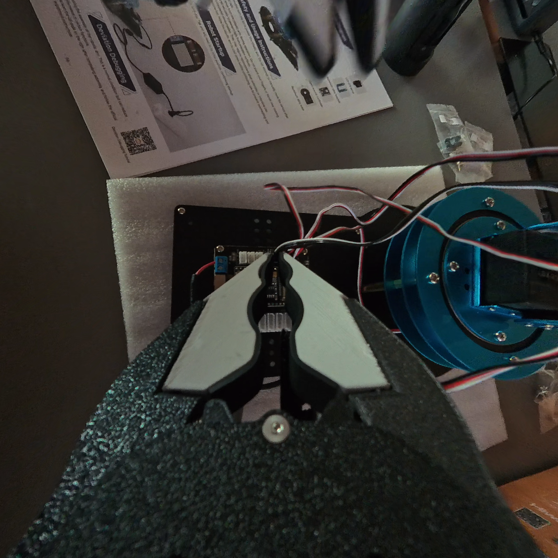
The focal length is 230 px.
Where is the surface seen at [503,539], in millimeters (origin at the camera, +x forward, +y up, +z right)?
(40, -45, 39)

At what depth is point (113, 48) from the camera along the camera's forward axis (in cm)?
19.2

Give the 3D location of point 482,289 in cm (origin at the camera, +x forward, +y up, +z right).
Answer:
(13.7, -0.6, 11.8)

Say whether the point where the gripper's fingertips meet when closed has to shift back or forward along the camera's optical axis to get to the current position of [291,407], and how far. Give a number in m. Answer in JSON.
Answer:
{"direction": "forward", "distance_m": 0.027}

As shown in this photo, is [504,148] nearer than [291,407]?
No

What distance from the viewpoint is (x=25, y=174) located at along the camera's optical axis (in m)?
0.17

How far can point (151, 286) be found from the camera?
0.566 ft

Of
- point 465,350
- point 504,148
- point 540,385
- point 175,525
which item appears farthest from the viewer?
point 504,148

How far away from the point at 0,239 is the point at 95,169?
0.253 ft

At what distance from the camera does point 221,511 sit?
40 mm

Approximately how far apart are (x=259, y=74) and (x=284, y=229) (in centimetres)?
15.6

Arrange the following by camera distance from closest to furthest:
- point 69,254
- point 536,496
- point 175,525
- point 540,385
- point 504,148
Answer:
point 175,525
point 69,254
point 536,496
point 540,385
point 504,148

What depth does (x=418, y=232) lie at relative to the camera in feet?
0.47

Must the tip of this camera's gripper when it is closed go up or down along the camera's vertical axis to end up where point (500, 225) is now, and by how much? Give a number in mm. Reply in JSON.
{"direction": "up", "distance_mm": 20}

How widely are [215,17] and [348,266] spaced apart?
260mm

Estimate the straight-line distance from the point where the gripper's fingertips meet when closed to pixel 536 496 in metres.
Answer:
0.30

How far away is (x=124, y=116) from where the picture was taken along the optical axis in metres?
0.19

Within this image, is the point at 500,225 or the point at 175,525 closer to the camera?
the point at 175,525

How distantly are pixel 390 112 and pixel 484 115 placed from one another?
13.7 centimetres

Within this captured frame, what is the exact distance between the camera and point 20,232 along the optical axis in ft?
0.53

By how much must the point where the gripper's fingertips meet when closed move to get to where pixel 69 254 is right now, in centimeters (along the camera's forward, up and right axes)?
(1.4, 0.2, -14.8)

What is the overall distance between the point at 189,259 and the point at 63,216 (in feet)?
0.31

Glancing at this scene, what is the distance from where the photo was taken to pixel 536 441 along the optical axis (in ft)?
0.77

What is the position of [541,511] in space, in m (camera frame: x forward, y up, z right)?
(0.188, -0.187, 0.211)

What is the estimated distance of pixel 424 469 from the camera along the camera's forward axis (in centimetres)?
4.5

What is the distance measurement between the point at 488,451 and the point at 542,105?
435 millimetres
